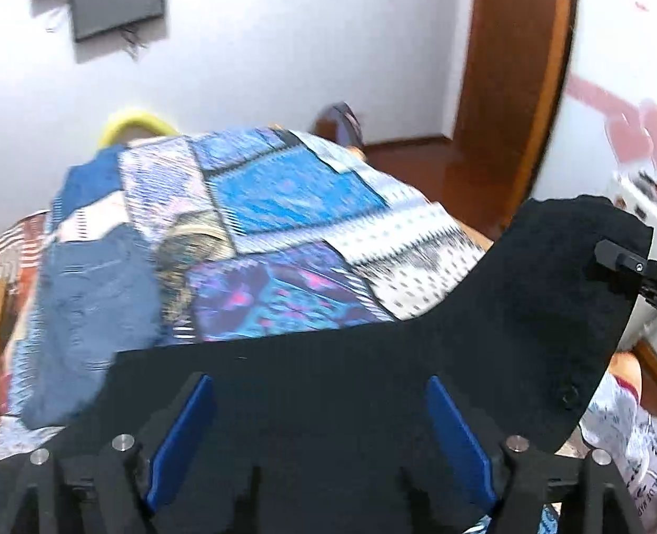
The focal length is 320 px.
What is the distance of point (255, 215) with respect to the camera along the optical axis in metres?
0.488

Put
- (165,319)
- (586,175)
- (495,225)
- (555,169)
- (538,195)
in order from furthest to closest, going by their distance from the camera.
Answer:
(495,225) → (538,195) → (555,169) → (586,175) → (165,319)

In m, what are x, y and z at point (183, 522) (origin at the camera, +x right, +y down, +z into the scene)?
(-0.089, 0.154, 0.137)

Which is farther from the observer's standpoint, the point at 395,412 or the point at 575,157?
the point at 575,157

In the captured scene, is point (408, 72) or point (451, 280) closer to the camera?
point (451, 280)

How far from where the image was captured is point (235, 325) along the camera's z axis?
0.991 ft

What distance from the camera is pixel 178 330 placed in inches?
11.27

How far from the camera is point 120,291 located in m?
0.391

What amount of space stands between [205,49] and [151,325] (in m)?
1.383

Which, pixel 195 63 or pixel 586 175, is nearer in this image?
pixel 586 175

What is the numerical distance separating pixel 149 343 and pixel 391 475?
26.9 cm

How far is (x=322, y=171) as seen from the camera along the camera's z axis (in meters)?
0.609

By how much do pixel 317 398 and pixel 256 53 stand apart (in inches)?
62.52

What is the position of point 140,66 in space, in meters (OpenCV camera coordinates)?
(-0.794, -0.886, 1.022)

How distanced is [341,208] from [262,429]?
405mm

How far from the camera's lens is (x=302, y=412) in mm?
201

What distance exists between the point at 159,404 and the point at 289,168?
1.686 feet

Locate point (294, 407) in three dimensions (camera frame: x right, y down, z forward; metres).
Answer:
(-0.023, 0.094, 0.203)

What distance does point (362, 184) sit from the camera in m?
0.584

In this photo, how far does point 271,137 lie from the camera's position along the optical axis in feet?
2.349

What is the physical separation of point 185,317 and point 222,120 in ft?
4.645

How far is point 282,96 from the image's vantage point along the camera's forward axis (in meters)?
1.512

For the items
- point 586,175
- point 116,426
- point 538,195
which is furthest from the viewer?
point 538,195
